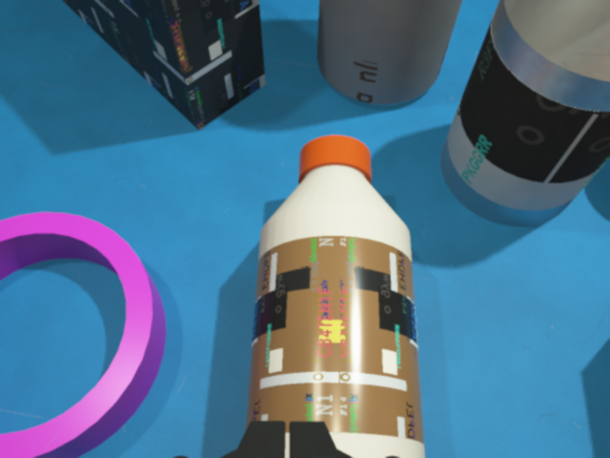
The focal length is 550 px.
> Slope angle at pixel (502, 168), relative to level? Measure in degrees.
90
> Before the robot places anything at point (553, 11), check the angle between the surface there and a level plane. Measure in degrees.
54
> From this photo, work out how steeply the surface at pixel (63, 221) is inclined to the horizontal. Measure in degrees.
0
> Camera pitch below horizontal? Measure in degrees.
62
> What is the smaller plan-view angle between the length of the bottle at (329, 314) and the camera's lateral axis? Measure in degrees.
88
